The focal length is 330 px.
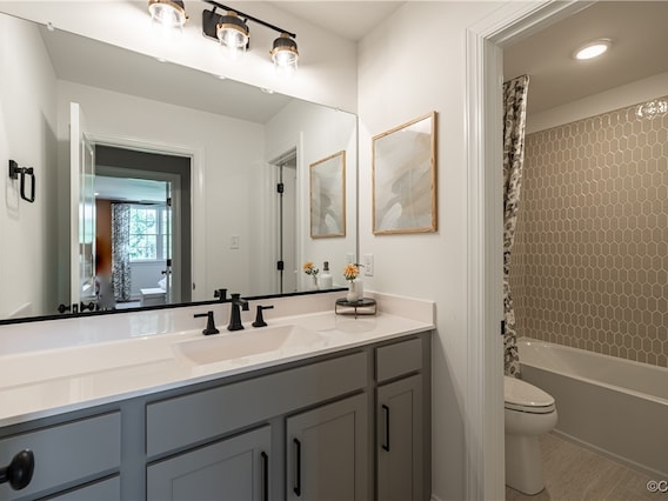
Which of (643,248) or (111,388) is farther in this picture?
(643,248)

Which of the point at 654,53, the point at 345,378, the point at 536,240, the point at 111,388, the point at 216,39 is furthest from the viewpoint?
the point at 536,240

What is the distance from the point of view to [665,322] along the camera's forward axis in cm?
221

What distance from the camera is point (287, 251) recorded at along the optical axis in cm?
189

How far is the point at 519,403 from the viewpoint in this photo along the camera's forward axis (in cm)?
173

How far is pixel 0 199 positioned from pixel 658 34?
3.15 m

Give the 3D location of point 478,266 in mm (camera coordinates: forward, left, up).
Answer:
(1353, -597, -66)

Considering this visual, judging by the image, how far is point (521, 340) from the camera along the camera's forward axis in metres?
2.99

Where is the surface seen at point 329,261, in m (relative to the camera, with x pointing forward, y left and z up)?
(2.00, 0.02, -0.07)

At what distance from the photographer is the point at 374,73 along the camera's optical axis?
1.91 metres

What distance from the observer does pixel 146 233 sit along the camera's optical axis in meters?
1.49

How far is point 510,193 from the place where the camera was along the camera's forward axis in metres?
2.09

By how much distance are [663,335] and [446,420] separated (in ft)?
6.29

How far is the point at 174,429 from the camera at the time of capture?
0.96 m

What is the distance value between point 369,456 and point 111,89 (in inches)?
72.1

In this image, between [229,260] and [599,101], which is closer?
[229,260]

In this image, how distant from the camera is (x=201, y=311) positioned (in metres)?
1.53

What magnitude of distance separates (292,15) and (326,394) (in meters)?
1.88

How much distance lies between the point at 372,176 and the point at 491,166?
0.70 metres

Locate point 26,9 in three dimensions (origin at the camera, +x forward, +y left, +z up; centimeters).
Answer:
(123, 110, 86)

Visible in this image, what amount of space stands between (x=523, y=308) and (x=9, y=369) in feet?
11.3

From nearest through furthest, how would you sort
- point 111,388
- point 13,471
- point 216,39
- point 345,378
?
point 13,471, point 111,388, point 345,378, point 216,39
